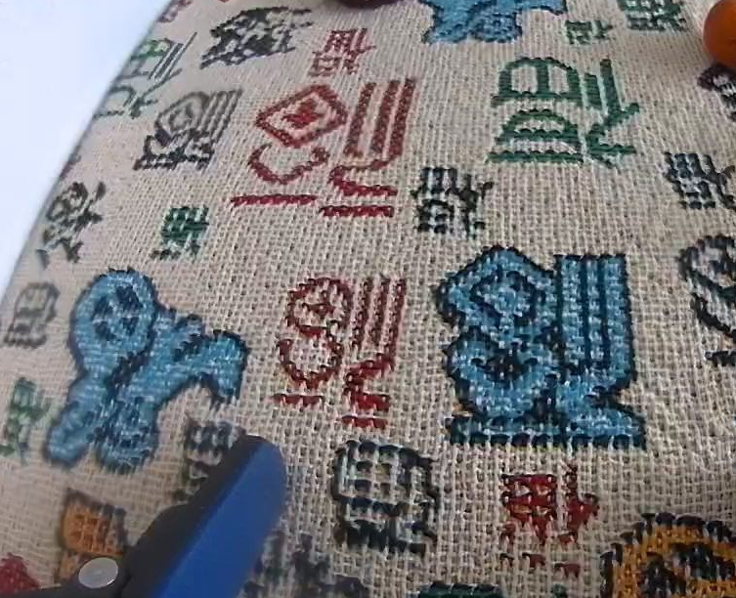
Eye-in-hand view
In terms of depth, which comes first from the camera: the point at (311,556) or the patterned tablecloth at pixel (531,215)? Answer in JSON.
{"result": "point at (311,556)"}
Of the point at (402,39) and the point at (426,197), which one is farther from the camera? Answer in JSON.
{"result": "point at (402,39)"}
